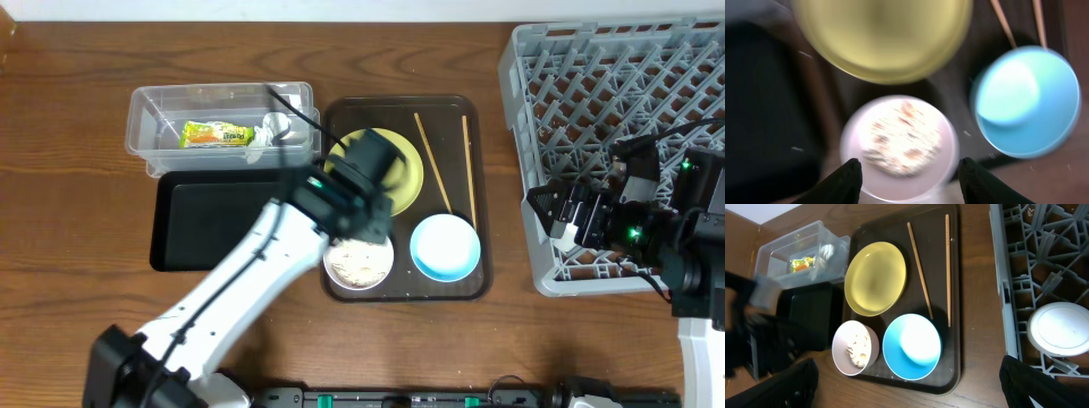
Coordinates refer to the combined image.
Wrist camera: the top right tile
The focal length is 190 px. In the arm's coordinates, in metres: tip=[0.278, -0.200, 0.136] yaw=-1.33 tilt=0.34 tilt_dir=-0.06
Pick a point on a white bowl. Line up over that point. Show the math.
White bowl: pixel (902, 136)
Going straight down, the gripper lands at: (896, 116)
Gap right in the picture ≈ 0.007 m
Gap up in the picture ≈ -0.025 m
Picture right, in the arm's axes = (cos(yaw), sin(yaw)) = (cos(-1.33), sin(-1.33)) = (0.238, -0.971)
Picture up, in the arm's axes = (-sin(yaw), cos(yaw)) = (0.971, 0.238)
Move = gap right · picture right + gap up · picture up = 0.007 · (0.238, -0.971) + (-0.025) · (0.971, 0.238) = (-0.023, -0.013) m
Target = tip + move = (0.278, -0.200) + (-0.023, -0.013) = (0.255, -0.213) m
Length of the move = √((-0.023)² + (-0.013)²) = 0.026 m
Lined up to begin with (within 0.02 m)? 0.026 ≥ 0.02, so no
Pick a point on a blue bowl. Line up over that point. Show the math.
Blue bowl: pixel (1026, 102)
Going straight down, the gripper lands at: (896, 116)
Gap right in the picture ≈ 0.171 m
Gap up in the picture ≈ 0.017 m
Picture right, in the arm's axes = (cos(yaw), sin(yaw)) = (cos(-1.33), sin(-1.33)) = (0.238, -0.971)
Picture up, in the arm's axes = (-sin(yaw), cos(yaw)) = (0.971, 0.238)
Move = gap right · picture right + gap up · picture up = 0.171 · (0.238, -0.971) + 0.017 · (0.971, 0.238) = (0.057, -0.162) m
Target = tip + move = (0.278, -0.200) + (0.057, -0.162) = (0.335, -0.362) m
Length of the move = √(0.057² + (-0.162)²) = 0.172 m
Lined up to begin with (within 0.02 m)? 0.172 ≥ 0.02, so no
